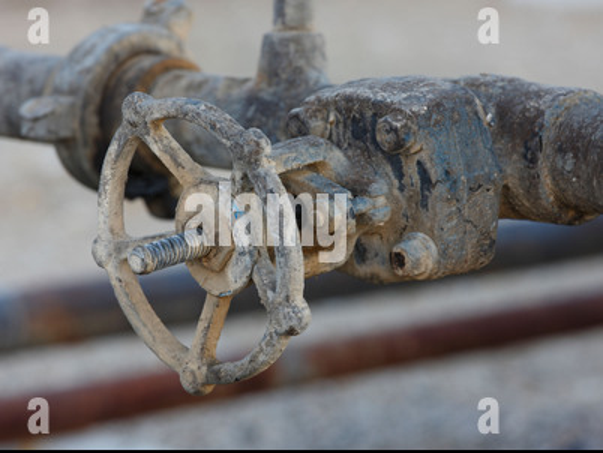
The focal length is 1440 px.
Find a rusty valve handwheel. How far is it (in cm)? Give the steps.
Location: (192, 243)
Endpoints: (153, 99), (243, 378)
Size in the image = √((243 - 153)² + (378 - 99)²) = 293 px
Actual size ≈ 19.6 cm
Depth = focal length · actual size / size in the image = 1440 · 19.6 / 293 = 96.3 cm
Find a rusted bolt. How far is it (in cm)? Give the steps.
Location: (168, 252)
Endpoints: (129, 263), (206, 242)
Size in the image = √((206 - 129)² + (263 - 242)²) = 80 px
Actual size ≈ 5.3 cm
Depth = focal length · actual size / size in the image = 1440 · 5.3 / 80 = 95.4 cm
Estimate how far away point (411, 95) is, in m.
0.994
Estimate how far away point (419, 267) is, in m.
0.981
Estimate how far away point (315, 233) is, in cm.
97.7
